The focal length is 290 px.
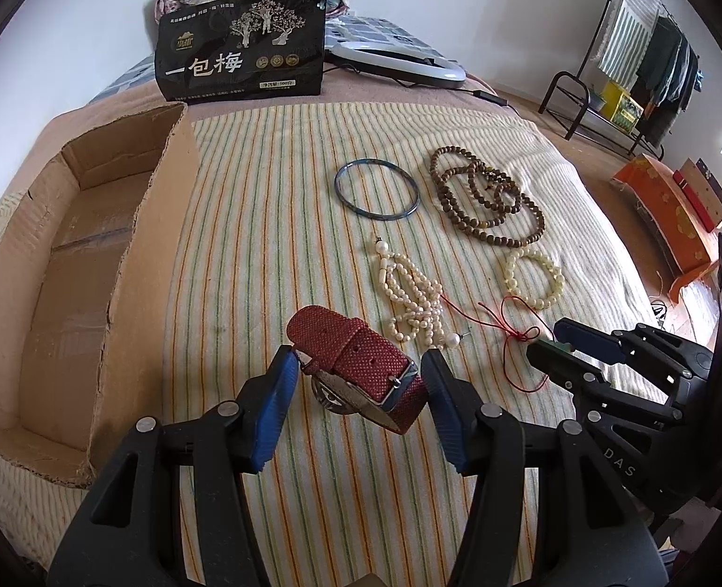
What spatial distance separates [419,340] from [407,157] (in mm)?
175

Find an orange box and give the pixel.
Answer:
(671,218)

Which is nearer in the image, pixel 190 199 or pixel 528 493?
pixel 528 493

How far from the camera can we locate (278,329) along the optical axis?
0.516 ft

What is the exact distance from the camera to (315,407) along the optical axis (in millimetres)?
141

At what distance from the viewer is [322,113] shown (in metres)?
0.276

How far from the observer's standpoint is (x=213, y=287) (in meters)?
0.162

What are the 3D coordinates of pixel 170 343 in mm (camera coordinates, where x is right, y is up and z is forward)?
(-111, -31, 141)

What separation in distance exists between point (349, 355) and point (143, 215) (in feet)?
0.387

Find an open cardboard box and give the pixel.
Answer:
[74,275]

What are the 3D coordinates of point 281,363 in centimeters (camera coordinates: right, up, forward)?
(-2.9, -2.6, 10.2)

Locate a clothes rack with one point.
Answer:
(638, 68)

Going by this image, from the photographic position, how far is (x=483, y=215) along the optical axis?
226mm

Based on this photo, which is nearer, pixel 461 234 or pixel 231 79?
pixel 461 234

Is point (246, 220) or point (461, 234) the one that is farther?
point (461, 234)

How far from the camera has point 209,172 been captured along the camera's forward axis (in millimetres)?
212

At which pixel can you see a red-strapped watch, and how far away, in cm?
(355, 367), 9.0 cm

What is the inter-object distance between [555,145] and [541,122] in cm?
31.1

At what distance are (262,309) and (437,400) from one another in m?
0.111

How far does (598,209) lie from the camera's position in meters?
0.286

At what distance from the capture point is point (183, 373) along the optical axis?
0.445 ft
